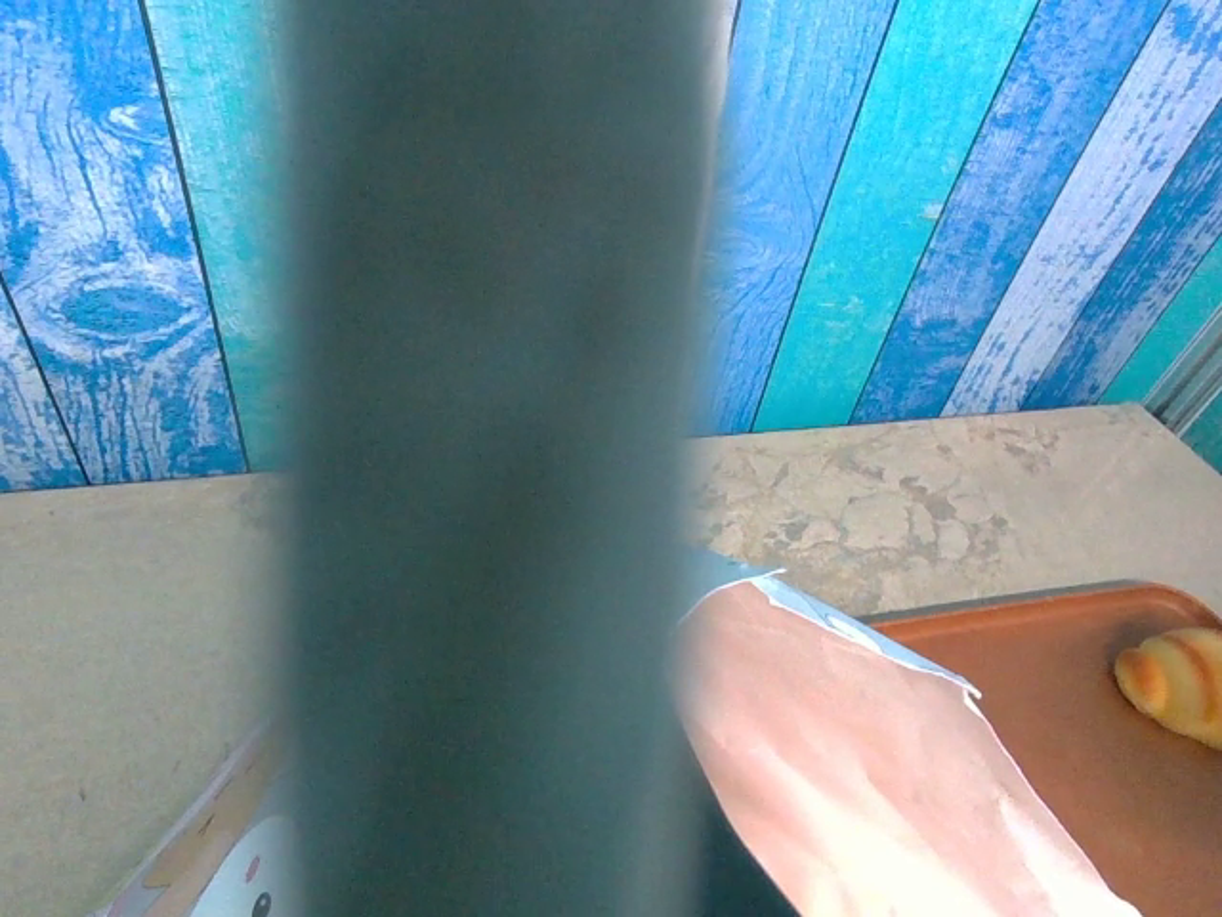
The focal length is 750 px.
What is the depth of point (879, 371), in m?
0.61
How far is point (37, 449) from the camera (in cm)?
45.0
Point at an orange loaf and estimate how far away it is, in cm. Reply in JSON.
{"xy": [1169, 677], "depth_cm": 43.5}
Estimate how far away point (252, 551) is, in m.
0.44
